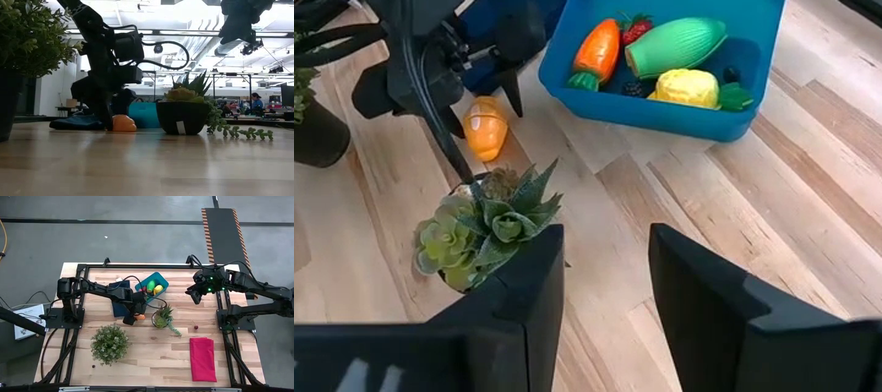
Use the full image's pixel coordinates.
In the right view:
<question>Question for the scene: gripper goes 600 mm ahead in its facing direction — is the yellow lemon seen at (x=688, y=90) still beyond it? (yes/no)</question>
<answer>No.</answer>
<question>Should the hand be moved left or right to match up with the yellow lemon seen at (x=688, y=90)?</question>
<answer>Right.</answer>
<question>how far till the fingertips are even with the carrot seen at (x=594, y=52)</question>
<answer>30.3 cm.</answer>
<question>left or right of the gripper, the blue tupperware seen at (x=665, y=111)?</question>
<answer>Right.</answer>
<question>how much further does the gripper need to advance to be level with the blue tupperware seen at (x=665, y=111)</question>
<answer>22.0 cm.</answer>
